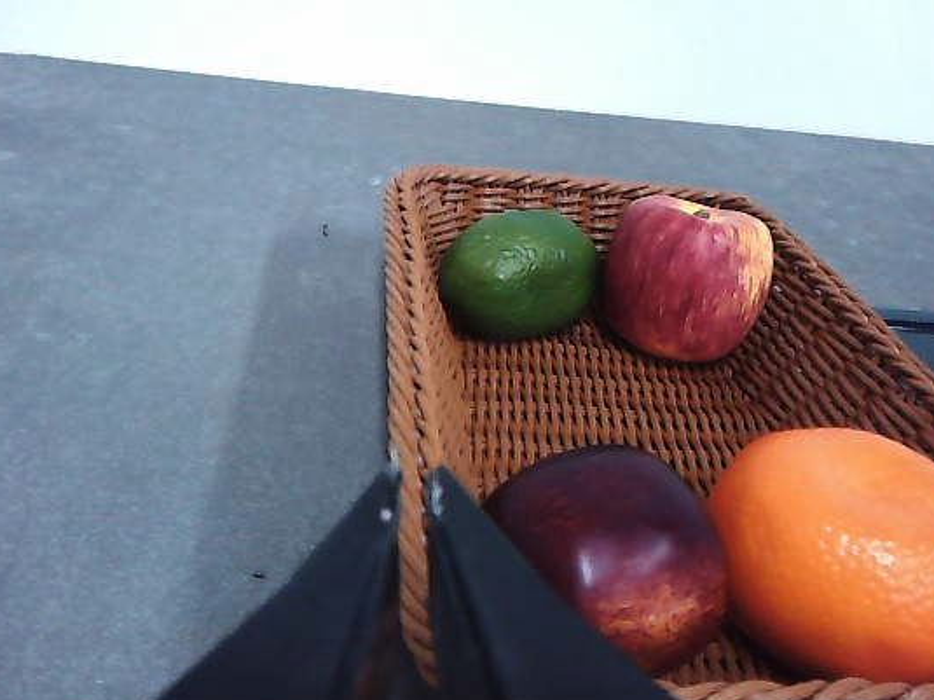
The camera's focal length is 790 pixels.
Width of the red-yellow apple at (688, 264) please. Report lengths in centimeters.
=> 6.8 centimeters
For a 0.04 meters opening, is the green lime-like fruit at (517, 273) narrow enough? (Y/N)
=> N
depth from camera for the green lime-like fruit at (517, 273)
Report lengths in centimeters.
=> About 33.5 centimeters from the camera.
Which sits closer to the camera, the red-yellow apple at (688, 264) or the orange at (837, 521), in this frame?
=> Closer: the orange
